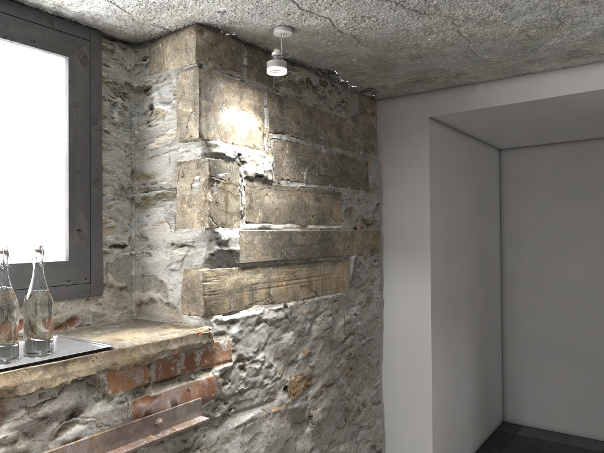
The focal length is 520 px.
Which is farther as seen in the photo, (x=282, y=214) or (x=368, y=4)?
(x=282, y=214)

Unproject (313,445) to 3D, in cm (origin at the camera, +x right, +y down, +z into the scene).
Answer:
(5, 98, 233)

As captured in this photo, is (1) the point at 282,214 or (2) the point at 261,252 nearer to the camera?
(2) the point at 261,252

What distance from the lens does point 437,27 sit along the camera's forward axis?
1.92 meters

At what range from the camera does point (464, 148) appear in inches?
128

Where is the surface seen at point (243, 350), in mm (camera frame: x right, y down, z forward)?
(-221, 467, 1966)

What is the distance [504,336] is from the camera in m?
3.86

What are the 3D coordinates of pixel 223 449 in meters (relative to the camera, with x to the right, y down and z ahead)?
(-0.28, 0.80, 1.88)

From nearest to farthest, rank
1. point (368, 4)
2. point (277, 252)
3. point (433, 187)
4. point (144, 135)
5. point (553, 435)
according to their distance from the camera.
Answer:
point (368, 4), point (144, 135), point (277, 252), point (433, 187), point (553, 435)

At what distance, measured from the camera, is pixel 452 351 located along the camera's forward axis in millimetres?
3013

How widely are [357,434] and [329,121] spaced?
1.60m

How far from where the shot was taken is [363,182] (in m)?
2.76

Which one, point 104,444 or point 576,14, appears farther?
point 576,14

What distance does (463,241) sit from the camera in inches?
126

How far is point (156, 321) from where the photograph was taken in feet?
6.38

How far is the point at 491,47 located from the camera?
2125mm

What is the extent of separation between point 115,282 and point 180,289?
0.87 feet

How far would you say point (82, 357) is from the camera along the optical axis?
1423 millimetres

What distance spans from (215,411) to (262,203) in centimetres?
79

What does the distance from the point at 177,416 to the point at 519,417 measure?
118 inches

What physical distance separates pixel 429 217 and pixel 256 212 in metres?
1.11

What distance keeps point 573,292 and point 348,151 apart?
6.77 ft

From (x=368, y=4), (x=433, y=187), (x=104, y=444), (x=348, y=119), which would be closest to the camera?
(x=104, y=444)
